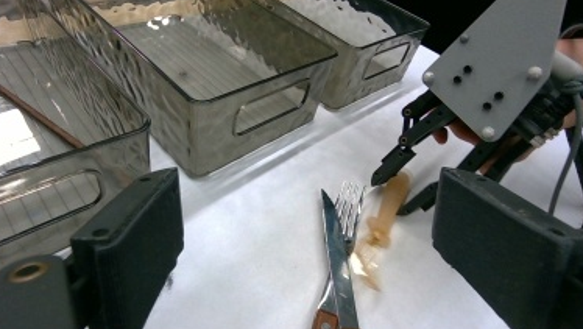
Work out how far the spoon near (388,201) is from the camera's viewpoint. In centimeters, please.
28.3 centimetres
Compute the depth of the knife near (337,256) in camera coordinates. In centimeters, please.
23.6 centimetres
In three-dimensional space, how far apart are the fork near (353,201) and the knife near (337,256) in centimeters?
6.2 centimetres
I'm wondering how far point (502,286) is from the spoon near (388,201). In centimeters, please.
21.0 centimetres
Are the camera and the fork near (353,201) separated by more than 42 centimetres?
no
